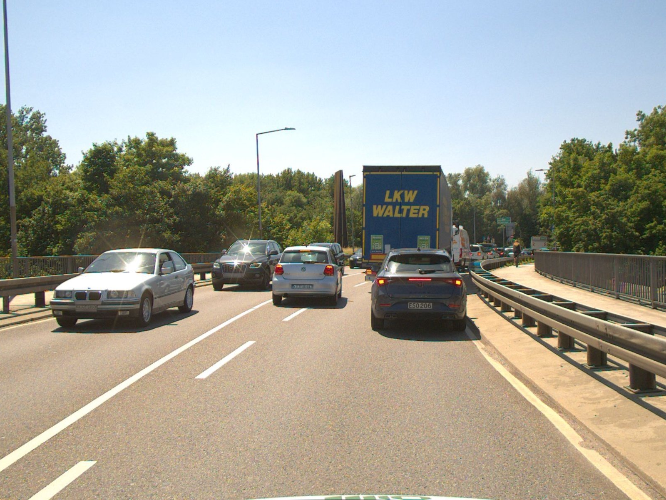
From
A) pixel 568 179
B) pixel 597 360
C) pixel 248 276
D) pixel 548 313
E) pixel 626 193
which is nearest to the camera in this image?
pixel 597 360

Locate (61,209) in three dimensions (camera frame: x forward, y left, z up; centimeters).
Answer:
(4693, 1885, 268)

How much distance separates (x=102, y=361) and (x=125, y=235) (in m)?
35.0

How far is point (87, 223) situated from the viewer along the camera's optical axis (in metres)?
42.6

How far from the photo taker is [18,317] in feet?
43.1

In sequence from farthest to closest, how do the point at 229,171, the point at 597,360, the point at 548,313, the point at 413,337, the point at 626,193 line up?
1. the point at 626,193
2. the point at 229,171
3. the point at 413,337
4. the point at 548,313
5. the point at 597,360

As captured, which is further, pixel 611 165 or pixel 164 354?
pixel 611 165

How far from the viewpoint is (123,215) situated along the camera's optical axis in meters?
42.1

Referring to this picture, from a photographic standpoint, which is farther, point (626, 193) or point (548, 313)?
point (626, 193)

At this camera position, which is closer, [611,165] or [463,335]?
[463,335]

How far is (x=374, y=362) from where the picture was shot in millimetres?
8654

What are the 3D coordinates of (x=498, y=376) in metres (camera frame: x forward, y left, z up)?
(7.84, -1.94, -1.41)

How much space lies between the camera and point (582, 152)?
7568 cm

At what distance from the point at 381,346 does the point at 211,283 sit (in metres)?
15.9

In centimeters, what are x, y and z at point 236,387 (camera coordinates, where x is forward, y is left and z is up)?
(722, 103, -140)

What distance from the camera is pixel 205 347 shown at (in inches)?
392

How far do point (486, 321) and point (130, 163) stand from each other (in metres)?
36.7

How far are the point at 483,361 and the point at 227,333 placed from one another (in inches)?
185

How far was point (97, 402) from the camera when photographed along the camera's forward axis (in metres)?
6.39

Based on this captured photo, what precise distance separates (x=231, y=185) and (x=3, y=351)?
130 feet

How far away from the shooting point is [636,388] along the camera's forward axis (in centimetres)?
644

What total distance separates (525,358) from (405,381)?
2.09 meters

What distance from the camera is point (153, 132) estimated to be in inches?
1824
